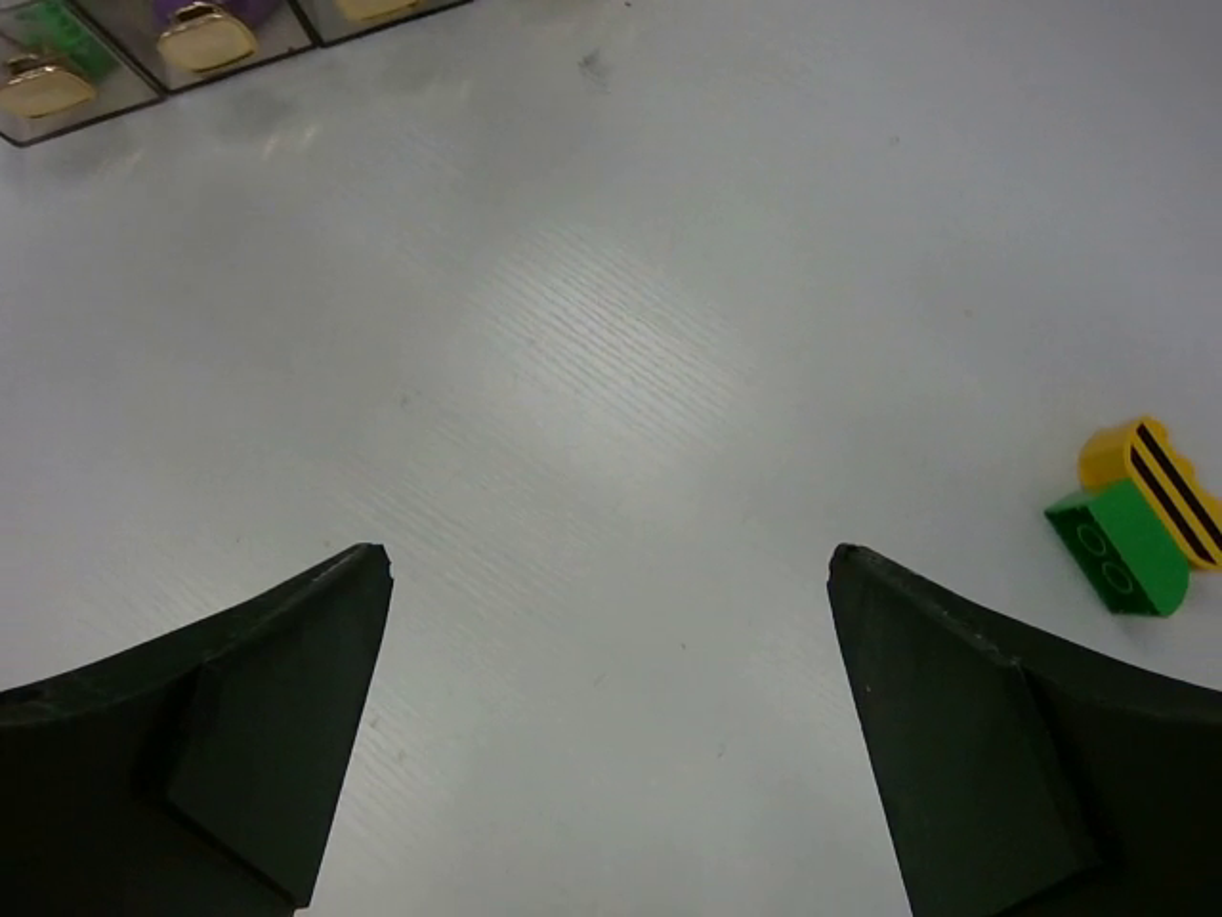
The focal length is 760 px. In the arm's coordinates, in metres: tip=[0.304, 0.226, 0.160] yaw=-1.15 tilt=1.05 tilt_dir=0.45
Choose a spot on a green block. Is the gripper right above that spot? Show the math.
Green block: at (1135, 564)
Going straight down, the gripper lands at: (635, 582)
Error right in the picture ~ 0.178 m
Error up in the picture ~ 0.003 m
Picture right, in the arm's axes = (cos(yaw), sin(yaw)) = (cos(-1.15), sin(-1.15)) = (0.408, -0.913)
Picture up, in the arm's axes = (-sin(yaw), cos(yaw)) = (0.913, 0.408)
Move = error right * picture right + error up * picture up = 0.178 * (0.408, -0.913) + 0.003 * (0.913, 0.408) = (0.075, -0.161) m
Target = tip + move = (0.304, 0.226) + (0.075, -0.161) = (0.379, 0.065) m
Distance to move = sqrt(0.075**2 + (-0.161)**2) = 0.178 m
Lined up (within 0.02 m)? 0.178 >= 0.02, so no
